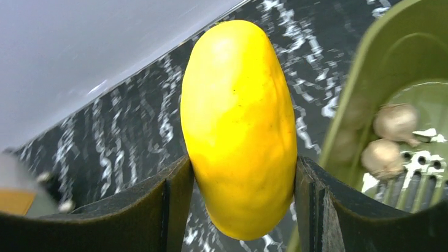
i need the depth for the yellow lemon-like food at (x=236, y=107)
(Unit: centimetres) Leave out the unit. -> 11.0
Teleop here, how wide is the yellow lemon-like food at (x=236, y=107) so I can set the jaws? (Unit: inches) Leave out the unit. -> 2.1
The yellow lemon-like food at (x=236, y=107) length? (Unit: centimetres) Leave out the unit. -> 10.6
